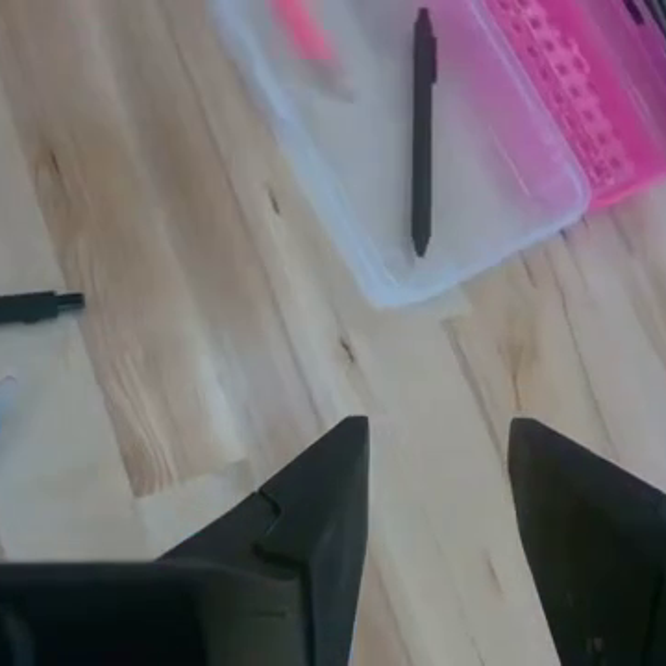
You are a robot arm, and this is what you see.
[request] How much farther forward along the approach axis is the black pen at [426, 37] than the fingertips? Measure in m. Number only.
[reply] 0.271
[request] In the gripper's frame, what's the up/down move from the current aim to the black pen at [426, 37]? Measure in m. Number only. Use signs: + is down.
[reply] -0.094
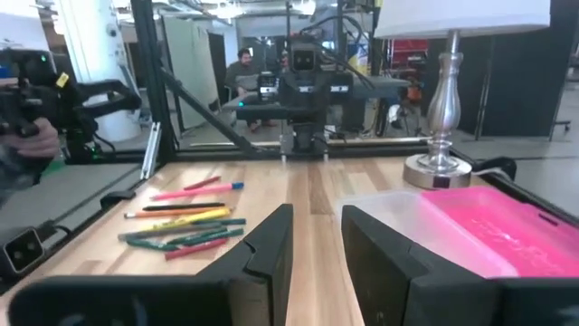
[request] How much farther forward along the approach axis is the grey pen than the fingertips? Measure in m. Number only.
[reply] 0.281
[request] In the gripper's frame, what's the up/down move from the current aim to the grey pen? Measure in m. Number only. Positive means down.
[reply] +0.198
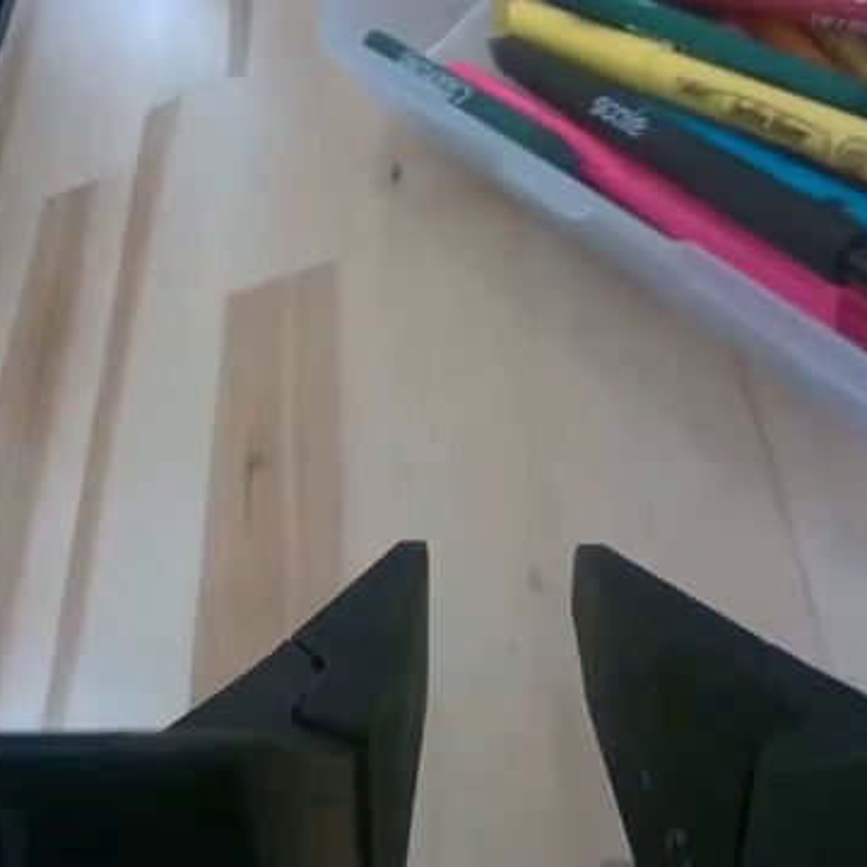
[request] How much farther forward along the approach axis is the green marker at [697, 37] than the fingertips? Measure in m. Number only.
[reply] 0.092
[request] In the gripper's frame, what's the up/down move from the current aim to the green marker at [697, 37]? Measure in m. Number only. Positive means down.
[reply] -0.078
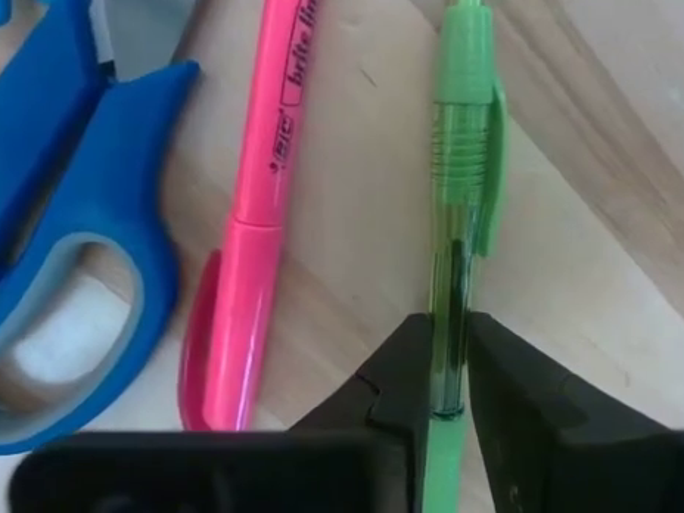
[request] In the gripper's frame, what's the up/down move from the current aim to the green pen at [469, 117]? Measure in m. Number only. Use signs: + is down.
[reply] -0.047
